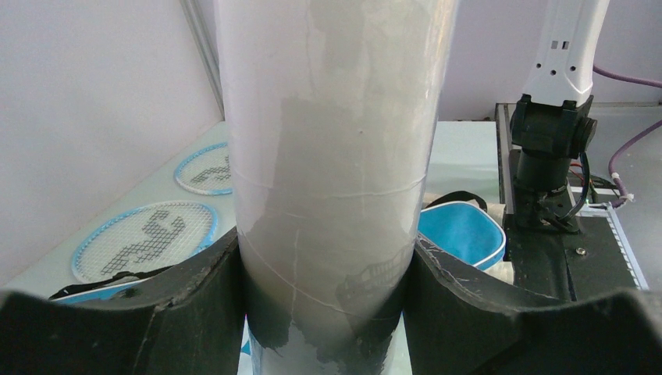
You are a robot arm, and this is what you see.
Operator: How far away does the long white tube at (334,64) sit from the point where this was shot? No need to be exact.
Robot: 7 cm
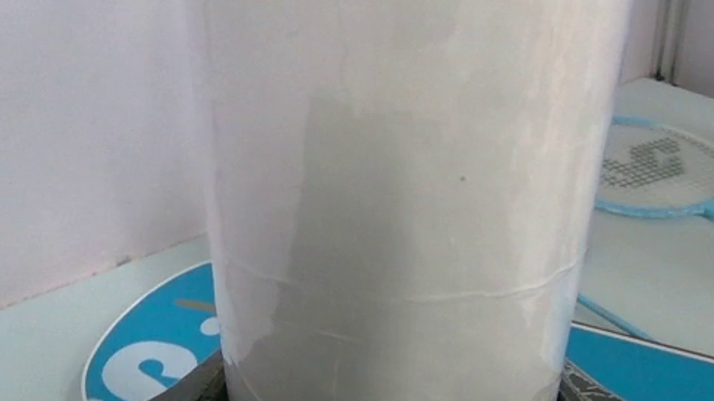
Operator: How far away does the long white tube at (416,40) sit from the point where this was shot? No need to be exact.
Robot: 7 cm
